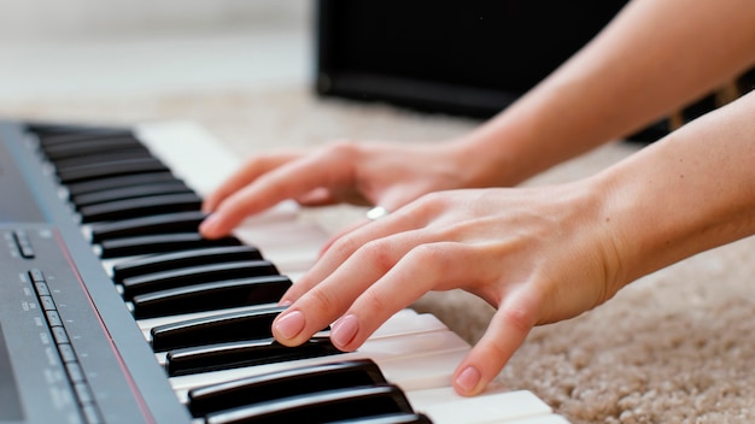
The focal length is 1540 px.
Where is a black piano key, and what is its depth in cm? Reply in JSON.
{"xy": [285, 386], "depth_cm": 65.9}
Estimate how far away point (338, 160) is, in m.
0.92
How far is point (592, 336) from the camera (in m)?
0.89
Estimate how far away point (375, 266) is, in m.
0.72
